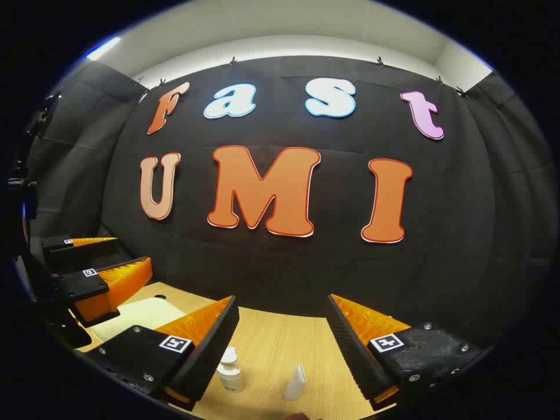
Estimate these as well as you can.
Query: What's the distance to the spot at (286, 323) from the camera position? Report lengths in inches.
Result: 21.8
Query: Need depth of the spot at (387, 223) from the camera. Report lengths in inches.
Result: 20.4
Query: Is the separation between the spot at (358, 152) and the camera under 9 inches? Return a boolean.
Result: False
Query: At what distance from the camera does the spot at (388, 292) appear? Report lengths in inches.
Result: 20.7
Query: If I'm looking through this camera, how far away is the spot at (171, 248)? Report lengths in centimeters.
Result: 65.1
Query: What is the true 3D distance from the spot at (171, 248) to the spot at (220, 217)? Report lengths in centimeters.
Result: 28.5
